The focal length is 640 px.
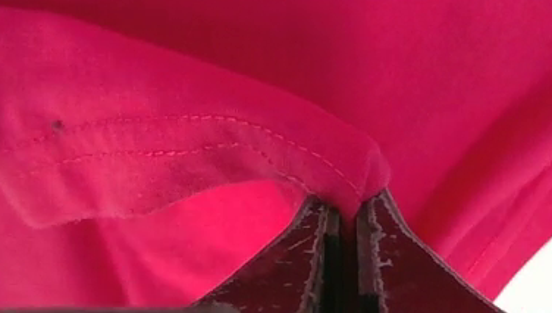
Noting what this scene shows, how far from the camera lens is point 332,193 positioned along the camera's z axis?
127 millimetres

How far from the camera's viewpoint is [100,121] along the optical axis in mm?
177

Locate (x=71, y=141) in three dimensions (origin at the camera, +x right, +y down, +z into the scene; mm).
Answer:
(-54, -4, 181)

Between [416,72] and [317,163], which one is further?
[416,72]

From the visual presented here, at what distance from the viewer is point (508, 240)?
23.7 centimetres

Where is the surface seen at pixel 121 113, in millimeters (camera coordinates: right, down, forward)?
(-40, -12, 175)

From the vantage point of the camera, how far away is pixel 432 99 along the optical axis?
209 mm

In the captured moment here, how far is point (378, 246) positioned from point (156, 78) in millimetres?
95

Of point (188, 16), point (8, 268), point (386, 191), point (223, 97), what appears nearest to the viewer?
point (386, 191)

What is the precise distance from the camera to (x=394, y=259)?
0.09 metres

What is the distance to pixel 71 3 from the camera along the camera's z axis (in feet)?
0.63

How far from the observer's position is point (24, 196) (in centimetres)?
19.4

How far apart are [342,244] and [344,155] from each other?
0.142 feet

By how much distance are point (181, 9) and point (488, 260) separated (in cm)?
14.7

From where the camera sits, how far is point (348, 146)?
0.15 m

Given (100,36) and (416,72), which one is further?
(416,72)

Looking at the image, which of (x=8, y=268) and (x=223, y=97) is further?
(x=8, y=268)

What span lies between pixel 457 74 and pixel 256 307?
0.494 feet

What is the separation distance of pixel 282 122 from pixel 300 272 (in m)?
0.07

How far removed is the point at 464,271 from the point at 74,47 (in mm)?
161

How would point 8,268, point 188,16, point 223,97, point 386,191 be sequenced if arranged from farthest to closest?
point 8,268, point 188,16, point 223,97, point 386,191

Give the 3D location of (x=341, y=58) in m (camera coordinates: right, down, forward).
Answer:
(0.021, -0.032, 0.202)

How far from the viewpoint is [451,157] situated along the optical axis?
220mm
